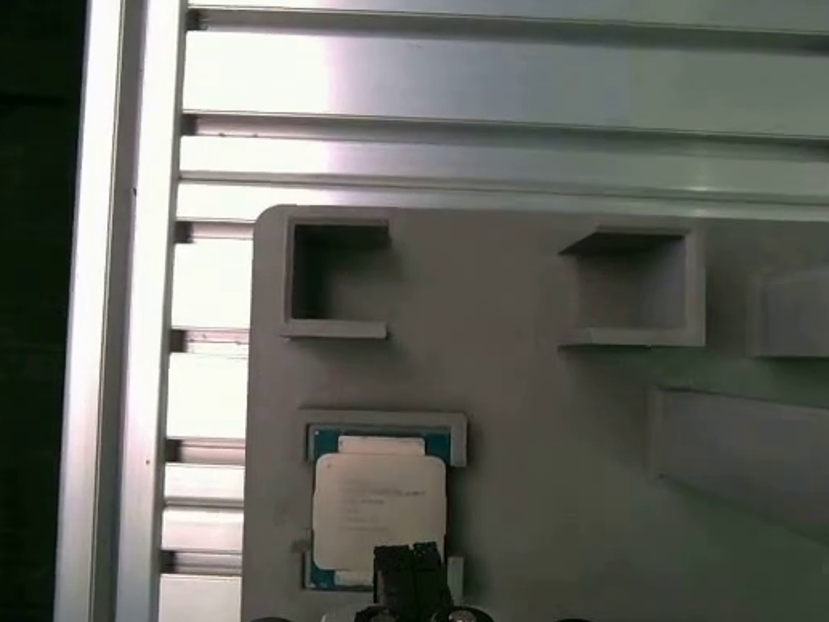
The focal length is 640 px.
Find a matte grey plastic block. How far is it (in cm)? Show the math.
Pixel: (824, 310)
Opposite edges: (818, 268), (818, 356)
Span in the image = 356 − 268 = 88 px
Actual span ≈ 2.7 cm
Depth = focal length × actual span / span in the image = 640 × 2.7 / 88 = 19.6 cm
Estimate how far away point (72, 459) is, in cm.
23.0
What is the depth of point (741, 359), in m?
0.225
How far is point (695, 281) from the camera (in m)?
0.186
